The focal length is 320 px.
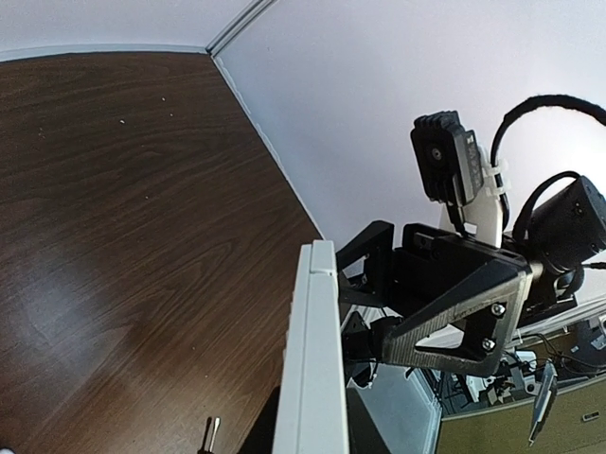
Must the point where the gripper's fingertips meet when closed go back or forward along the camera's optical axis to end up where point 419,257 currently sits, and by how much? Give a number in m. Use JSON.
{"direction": "forward", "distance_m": 0.121}

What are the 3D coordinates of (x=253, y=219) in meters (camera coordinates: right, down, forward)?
(-0.107, -0.031, 0.580)

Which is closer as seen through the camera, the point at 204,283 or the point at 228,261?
the point at 204,283

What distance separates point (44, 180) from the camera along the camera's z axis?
294mm

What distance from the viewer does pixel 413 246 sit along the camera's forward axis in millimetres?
226

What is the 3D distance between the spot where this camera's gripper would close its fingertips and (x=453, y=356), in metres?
0.087

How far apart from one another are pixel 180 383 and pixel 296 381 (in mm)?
357

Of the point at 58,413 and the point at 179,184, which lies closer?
the point at 58,413

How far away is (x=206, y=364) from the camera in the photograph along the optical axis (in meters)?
0.393

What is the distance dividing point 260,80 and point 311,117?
0.163m

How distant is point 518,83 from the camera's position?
49.5 cm

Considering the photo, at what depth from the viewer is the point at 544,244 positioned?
0.616 ft

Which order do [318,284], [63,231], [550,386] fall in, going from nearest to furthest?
[318,284] → [63,231] → [550,386]

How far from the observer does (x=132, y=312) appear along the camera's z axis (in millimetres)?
339

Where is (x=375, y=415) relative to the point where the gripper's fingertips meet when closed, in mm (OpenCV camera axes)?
(143, 351, 540)

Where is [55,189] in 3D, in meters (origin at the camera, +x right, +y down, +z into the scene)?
(-0.316, -0.058, 0.304)

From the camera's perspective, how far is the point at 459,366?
14.4cm

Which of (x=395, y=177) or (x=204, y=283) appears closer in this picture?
(x=204, y=283)

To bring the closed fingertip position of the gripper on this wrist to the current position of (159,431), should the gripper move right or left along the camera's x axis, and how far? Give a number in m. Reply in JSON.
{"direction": "left", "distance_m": 0.181}

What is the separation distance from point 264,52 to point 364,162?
360 millimetres

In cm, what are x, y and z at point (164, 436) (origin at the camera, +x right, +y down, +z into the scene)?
(-17.5, 23.8, 30.1)

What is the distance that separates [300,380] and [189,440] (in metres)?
0.366

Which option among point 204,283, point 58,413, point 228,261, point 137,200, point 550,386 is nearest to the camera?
point 58,413

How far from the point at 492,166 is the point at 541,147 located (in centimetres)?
53.0

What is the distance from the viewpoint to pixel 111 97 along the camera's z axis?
40.9 cm

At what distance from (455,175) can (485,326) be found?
3.39 inches

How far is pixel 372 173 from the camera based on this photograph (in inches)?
27.59
